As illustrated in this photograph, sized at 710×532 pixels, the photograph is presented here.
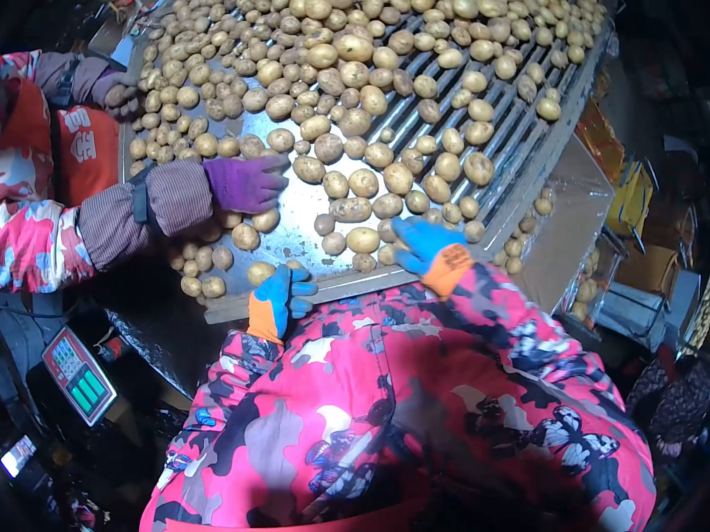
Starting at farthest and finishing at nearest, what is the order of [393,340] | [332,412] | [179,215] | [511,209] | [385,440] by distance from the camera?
1. [511,209]
2. [179,215]
3. [393,340]
4. [332,412]
5. [385,440]

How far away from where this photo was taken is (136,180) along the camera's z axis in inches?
12.29

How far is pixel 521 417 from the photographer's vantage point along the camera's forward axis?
14.5cm

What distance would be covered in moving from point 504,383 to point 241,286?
48.9cm

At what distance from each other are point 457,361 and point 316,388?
0.383 feet

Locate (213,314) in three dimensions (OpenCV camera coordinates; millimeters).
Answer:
(-275, 97, 479)

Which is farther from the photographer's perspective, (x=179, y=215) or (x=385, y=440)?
(x=179, y=215)

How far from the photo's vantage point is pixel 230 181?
14.75 inches

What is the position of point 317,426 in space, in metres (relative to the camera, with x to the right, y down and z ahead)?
(-0.026, 0.110, 0.163)

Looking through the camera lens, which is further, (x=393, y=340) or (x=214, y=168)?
(x=214, y=168)

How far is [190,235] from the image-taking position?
1.561ft

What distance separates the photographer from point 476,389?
175 mm

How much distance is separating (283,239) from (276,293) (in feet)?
0.444

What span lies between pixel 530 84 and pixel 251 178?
1.871 ft

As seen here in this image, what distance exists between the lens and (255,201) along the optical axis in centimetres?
41.2

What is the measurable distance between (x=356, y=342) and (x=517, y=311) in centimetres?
22.7

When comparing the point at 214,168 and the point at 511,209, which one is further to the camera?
the point at 511,209

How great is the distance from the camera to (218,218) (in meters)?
0.462

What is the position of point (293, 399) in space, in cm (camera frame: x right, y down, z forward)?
(-4.7, 10.2, 18.7)

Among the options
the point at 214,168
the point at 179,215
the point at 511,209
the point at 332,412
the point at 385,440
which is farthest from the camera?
the point at 511,209

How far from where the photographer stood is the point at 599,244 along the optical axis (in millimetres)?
636

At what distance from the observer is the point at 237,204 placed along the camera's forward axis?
1.314ft

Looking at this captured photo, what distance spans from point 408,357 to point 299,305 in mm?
274
